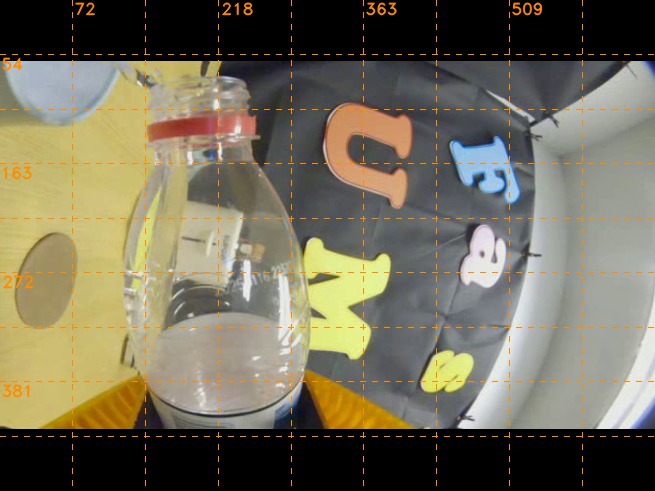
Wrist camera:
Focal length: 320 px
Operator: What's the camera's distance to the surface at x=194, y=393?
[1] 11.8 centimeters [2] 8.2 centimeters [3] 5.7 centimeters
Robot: [2] 8.2 centimeters
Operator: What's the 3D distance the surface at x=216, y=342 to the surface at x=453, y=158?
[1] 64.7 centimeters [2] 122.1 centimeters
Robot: [2] 122.1 centimeters
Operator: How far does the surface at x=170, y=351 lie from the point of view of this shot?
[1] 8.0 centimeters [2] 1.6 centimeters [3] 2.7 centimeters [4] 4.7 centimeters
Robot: [1] 8.0 centimeters
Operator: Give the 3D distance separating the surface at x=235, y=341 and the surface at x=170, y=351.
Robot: 2.0 centimeters
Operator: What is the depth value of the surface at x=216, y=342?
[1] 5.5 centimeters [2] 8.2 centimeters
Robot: [2] 8.2 centimeters
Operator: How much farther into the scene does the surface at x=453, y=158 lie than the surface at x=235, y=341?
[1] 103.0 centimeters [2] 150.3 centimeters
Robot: [1] 103.0 centimeters
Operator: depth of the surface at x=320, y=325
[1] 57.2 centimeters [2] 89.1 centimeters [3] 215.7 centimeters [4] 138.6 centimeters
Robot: [2] 89.1 centimeters
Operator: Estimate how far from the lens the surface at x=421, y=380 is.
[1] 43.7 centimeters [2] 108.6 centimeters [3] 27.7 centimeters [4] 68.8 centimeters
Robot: [2] 108.6 centimeters
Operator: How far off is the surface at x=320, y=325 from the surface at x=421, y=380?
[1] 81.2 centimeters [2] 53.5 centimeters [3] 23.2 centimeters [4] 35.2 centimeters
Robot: [2] 53.5 centimeters
